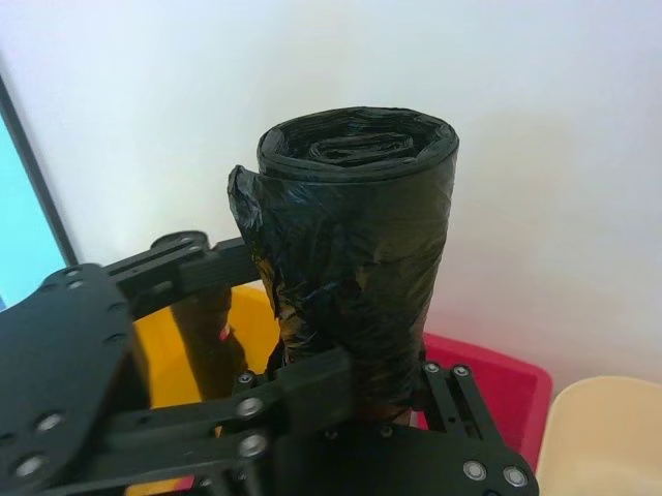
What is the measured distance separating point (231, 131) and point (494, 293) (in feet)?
1.012

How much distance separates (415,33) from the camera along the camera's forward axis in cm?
28.7

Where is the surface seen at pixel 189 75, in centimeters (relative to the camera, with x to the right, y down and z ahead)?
(-15.1, -18.1, 42.5)

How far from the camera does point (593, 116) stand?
249 mm

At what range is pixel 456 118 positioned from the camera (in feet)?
0.986

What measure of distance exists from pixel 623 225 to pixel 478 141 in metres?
0.112

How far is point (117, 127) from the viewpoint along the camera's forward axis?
51.6 cm

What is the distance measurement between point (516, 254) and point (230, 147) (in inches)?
12.11

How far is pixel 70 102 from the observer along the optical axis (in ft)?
1.724

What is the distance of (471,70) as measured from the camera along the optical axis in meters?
0.279

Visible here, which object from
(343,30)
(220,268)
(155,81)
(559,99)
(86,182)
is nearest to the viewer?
(220,268)

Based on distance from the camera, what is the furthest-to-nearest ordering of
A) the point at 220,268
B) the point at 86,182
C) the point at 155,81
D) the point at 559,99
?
the point at 86,182 → the point at 155,81 → the point at 559,99 → the point at 220,268

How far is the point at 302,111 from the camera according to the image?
0.376 metres

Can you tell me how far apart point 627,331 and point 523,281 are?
7.8cm

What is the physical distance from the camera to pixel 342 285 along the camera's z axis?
0.096 meters

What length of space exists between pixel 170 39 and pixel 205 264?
37.6 centimetres

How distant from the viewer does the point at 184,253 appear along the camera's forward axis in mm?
131

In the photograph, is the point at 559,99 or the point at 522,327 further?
the point at 522,327

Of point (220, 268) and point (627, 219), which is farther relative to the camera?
point (627, 219)

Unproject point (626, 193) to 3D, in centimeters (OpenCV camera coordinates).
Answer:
(18.8, -3.5, 25.8)

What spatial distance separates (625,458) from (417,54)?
1.034ft

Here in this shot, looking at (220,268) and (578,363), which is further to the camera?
(578,363)

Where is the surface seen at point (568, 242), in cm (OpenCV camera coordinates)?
(17.1, -0.4, 29.4)
